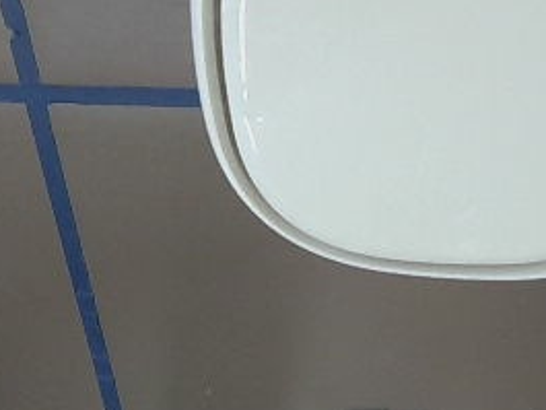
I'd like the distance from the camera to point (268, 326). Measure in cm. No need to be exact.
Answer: 48 centimetres.
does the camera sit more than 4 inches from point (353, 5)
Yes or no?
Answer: Yes.
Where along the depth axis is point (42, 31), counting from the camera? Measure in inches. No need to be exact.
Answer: 16 inches.
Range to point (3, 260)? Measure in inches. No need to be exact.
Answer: 19 inches.
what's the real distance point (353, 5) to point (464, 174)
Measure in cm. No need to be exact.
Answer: 5 centimetres.
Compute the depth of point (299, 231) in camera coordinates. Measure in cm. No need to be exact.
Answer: 26 centimetres.
